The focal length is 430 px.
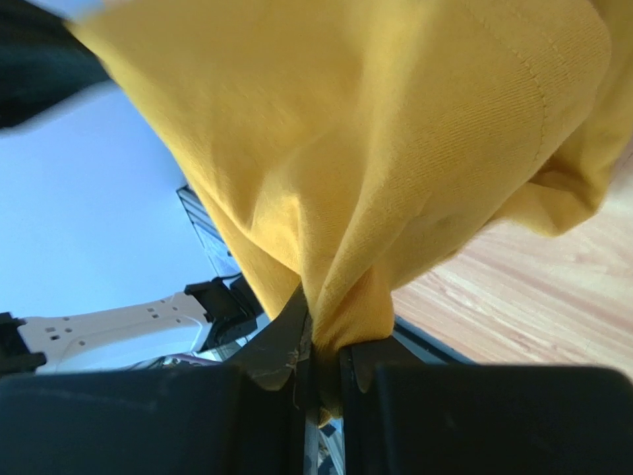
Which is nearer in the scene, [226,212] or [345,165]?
[345,165]

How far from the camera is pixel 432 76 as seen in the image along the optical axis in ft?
0.324

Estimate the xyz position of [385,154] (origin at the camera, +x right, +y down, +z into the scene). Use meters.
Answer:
(0.016, -0.020, 0.100)

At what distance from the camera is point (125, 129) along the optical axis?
71.5 centimetres

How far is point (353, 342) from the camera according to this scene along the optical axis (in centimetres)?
8.9

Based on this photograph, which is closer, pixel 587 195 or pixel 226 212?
pixel 226 212

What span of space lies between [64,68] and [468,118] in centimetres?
18.5

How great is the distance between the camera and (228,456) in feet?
0.110

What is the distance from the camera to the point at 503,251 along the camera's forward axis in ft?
0.902

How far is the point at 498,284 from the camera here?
11.68 inches

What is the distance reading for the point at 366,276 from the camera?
101 millimetres

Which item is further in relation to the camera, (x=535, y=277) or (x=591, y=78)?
(x=535, y=277)

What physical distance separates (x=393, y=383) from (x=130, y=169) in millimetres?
799

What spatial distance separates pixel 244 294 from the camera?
584 mm

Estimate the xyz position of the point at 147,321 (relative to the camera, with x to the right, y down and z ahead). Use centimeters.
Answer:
(-18.5, 9.2, 47.3)

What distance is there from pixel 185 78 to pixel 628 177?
0.645 feet

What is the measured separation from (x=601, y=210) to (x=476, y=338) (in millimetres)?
176
